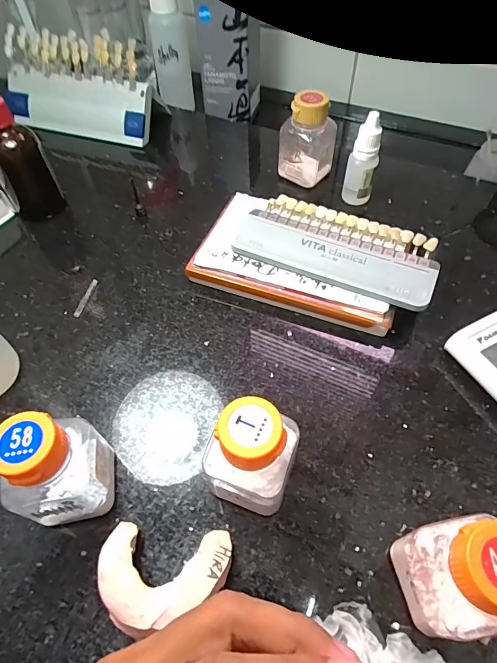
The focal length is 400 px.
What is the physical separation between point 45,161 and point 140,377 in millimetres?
212

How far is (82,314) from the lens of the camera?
303 mm

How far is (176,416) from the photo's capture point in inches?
10.02

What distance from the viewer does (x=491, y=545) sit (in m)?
0.148

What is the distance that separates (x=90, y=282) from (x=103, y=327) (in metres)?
0.047

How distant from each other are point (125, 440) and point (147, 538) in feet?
0.192

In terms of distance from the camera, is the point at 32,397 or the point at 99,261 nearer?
the point at 32,397

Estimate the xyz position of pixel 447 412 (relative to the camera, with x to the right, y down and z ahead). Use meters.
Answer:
(0.125, 0.051, 0.253)

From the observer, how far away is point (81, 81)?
42.5 cm

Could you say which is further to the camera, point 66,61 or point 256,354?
point 66,61

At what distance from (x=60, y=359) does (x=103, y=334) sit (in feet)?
0.111

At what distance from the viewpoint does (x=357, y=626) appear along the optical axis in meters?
0.189

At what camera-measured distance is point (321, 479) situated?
0.757ft

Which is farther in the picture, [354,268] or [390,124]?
[390,124]

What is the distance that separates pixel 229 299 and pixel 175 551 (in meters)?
0.173

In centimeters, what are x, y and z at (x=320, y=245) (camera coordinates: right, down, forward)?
(5.3, -6.4, 30.1)

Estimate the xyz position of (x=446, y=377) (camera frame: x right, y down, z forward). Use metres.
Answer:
(0.130, 0.030, 0.267)

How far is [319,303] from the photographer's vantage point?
287 mm

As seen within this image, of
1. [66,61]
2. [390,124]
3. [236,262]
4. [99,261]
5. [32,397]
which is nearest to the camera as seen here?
[32,397]

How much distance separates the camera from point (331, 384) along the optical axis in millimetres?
265

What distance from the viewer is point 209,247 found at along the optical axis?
0.313 meters

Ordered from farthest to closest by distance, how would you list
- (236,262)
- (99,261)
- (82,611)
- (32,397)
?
(99,261) → (236,262) → (32,397) → (82,611)

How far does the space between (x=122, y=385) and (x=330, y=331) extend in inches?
5.87
